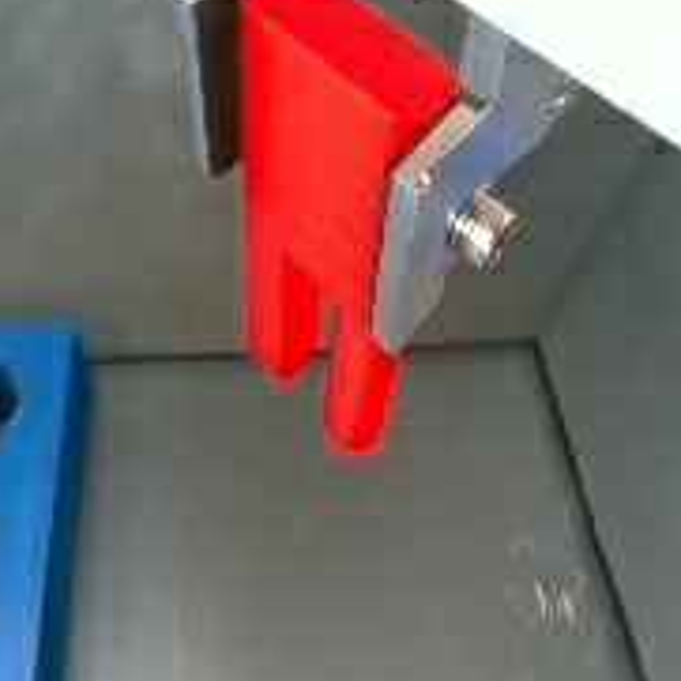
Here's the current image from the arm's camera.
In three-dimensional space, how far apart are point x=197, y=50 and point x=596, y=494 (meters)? 0.327 meters.
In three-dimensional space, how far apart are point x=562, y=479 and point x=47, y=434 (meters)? 0.309 meters.
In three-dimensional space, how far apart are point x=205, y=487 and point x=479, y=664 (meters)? 0.171 meters.
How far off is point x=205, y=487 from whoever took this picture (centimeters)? 34.7 centimeters.
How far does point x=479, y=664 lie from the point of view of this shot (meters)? 0.328 meters.
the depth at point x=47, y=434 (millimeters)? 293 millimeters.
